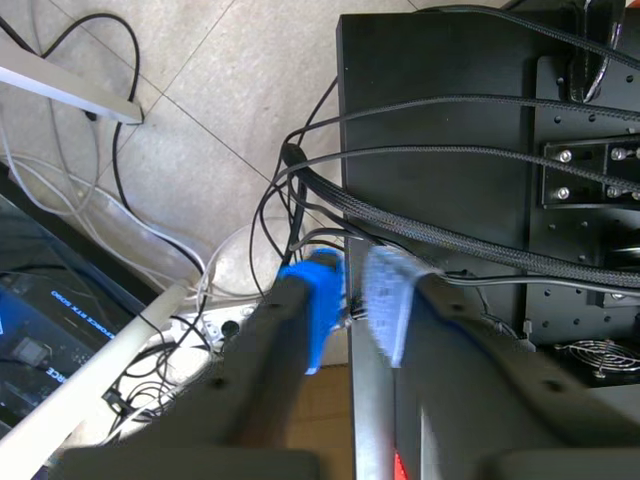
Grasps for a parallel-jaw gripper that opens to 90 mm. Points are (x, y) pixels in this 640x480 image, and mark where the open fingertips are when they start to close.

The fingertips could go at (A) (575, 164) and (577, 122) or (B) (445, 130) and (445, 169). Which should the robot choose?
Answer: B

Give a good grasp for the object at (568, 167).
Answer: [[452, 169], [457, 129]]

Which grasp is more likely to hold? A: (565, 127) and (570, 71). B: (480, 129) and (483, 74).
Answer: B

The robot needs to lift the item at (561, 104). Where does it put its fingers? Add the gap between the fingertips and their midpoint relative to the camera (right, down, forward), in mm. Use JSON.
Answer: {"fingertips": [[441, 120], [445, 78]], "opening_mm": 26, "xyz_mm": [79, -98, 257]}

